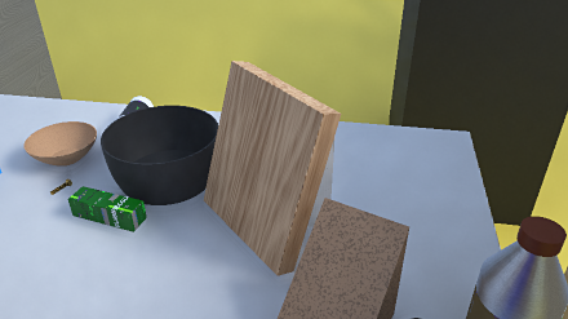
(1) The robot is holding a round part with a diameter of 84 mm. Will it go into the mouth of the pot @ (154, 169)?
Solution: Yes.
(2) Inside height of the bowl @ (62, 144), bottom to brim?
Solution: 34 mm.
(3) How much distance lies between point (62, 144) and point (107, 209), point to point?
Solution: 234 mm.
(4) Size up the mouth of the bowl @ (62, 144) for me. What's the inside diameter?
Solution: 104 mm.
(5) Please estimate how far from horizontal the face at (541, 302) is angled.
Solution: 61 deg.
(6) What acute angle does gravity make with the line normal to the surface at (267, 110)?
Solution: 73 deg.
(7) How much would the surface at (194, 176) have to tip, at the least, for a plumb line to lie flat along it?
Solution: 8 deg.
